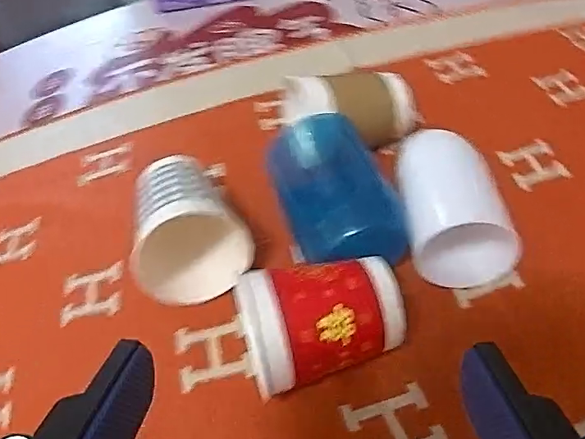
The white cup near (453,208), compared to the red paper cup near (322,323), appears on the right side in the image.
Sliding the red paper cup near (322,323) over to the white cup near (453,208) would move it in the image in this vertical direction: up.
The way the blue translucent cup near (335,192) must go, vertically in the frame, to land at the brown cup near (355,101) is up.
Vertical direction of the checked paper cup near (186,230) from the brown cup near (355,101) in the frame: down
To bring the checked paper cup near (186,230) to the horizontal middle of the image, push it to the right.
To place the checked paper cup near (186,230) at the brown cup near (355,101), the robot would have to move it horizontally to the right in the image.
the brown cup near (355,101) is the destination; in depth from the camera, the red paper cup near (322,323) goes farther
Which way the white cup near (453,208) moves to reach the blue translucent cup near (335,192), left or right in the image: left.
